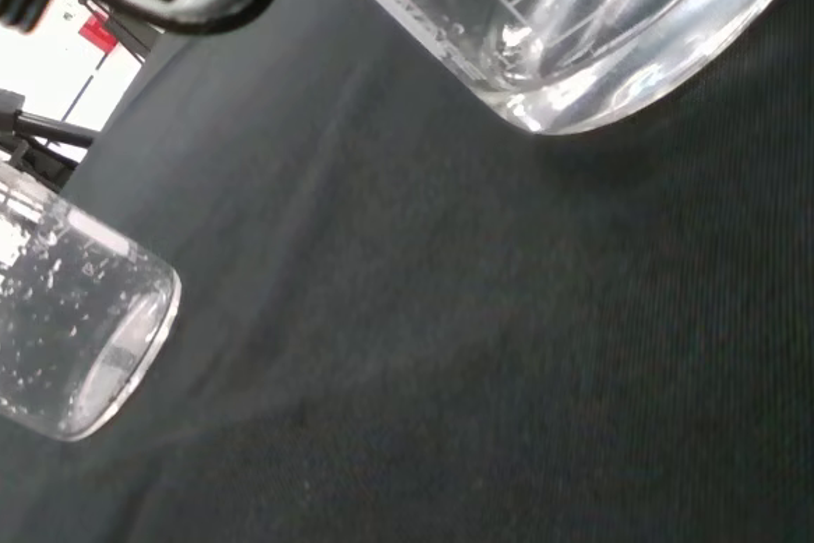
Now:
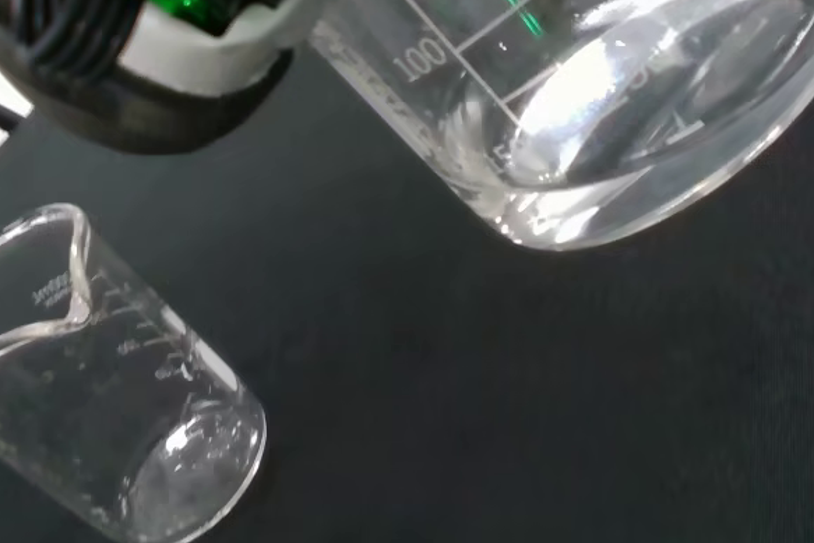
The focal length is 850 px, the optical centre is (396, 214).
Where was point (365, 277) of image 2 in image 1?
[278, 124]
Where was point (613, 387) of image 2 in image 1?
[447, 110]
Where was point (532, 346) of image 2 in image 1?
[389, 111]
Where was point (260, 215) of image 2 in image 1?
[220, 116]
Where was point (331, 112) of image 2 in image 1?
[287, 1]
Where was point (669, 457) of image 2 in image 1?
[481, 150]
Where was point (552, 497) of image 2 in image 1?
[374, 241]
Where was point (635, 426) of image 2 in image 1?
[459, 136]
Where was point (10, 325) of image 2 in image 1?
out of view
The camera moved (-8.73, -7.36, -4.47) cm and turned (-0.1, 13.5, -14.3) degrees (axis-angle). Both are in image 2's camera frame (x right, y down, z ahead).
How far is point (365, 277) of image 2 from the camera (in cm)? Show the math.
Match in image 1: (278, 124)
Lens distortion: small
With the camera's turn undone = (278, 124) rotated by (0.1, -13.5, 14.3) degrees = (94, 63)
Disparity in x = 94 - 365 = -271 px
Pixels from centre = 94 - 396 = -302 px
Depth = (focal length · move right - pixels from centre · move ahead) / disparity = (850 · (-8.73) - (-302) · (-4.47)) / (-271) = (-7420.5 - 1349.94) / (-271) = -8770.44 / (-271) = 32.4 cm
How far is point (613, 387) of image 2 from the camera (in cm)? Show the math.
Match in image 1: (447, 110)
Lens distortion: small
With the camera's turn undone = (447, 110) rotated by (0.1, -13.5, 14.3) degrees = (272, 98)
Disparity in x = 272 - 613 = -341 px
Pixels from centre = 272 - 396 = -124 px
Depth = (focal length · move right - pixels from centre · move ahead) / disparity = (850 · (-8.73) - (-124) · (-4.47)) / (-341) = (-7420.5 - 554.28) / (-341) = -7974.78 / (-341) = 23.4 cm
